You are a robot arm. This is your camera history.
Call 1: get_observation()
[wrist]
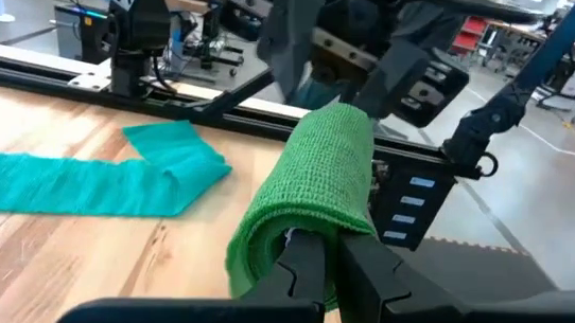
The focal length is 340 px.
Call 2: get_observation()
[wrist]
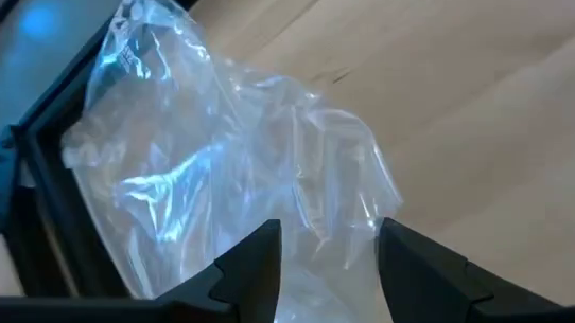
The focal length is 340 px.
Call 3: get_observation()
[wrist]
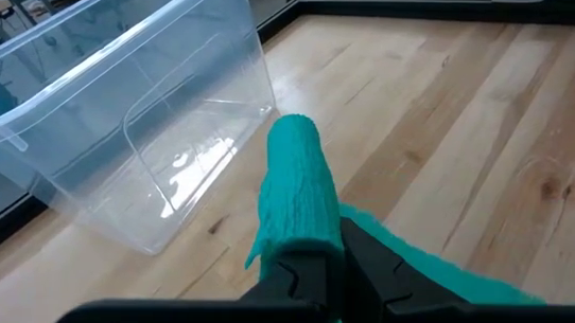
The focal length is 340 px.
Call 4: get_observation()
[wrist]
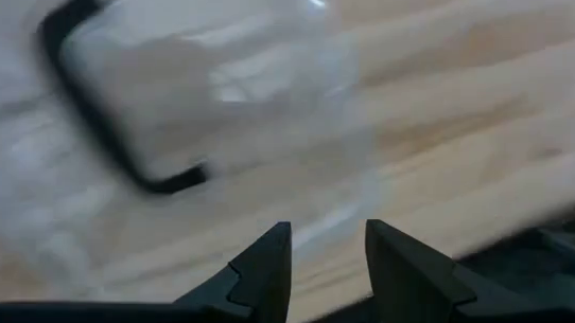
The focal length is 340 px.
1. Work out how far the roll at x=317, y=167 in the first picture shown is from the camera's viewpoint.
approx. 11 centimeters
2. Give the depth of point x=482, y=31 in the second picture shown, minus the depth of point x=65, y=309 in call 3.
-12 centimeters
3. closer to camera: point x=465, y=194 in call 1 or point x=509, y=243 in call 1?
point x=509, y=243 in call 1
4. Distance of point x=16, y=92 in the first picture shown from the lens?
approx. 53 centimeters
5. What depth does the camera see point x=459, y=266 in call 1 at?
approx. 156 centimeters
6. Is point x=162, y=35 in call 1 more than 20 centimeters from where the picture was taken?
yep
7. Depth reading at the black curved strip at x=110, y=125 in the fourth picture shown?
approx. 19 centimeters
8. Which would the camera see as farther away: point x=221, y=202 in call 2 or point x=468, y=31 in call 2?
point x=221, y=202 in call 2
